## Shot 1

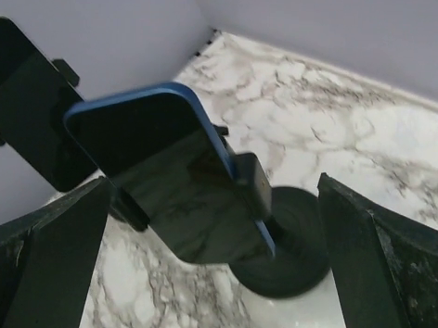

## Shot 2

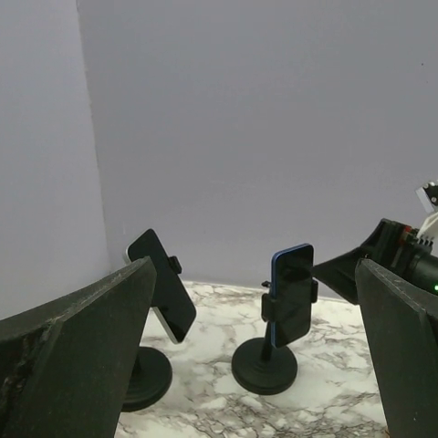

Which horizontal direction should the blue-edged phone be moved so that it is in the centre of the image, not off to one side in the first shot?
right
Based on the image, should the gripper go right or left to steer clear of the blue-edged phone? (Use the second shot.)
left
